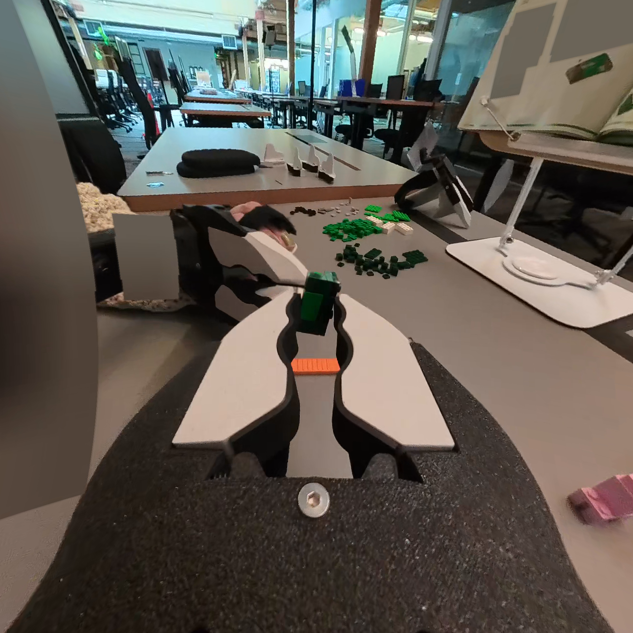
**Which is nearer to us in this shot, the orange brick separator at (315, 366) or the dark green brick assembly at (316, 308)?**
the dark green brick assembly

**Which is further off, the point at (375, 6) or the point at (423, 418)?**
the point at (375, 6)

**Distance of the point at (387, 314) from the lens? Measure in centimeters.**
about 31.7 cm

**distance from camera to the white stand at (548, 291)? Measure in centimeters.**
about 36.3 cm

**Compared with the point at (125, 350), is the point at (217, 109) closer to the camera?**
nope

